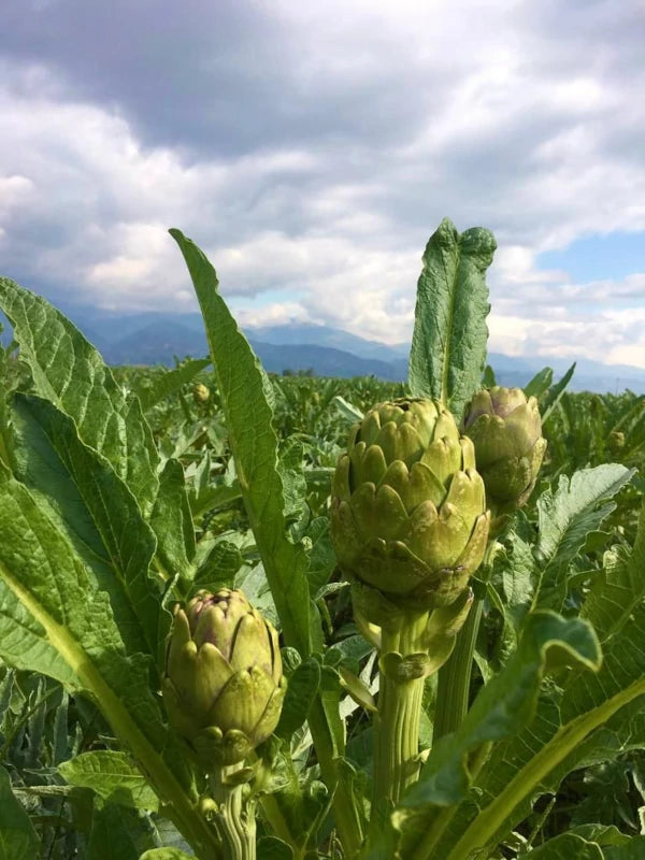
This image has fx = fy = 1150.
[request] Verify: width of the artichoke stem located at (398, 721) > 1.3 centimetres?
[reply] yes
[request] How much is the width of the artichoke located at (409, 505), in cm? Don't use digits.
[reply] eight centimetres
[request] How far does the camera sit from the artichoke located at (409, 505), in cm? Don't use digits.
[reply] fifty-seven centimetres
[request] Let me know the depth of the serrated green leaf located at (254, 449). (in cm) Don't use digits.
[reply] sixty-six centimetres
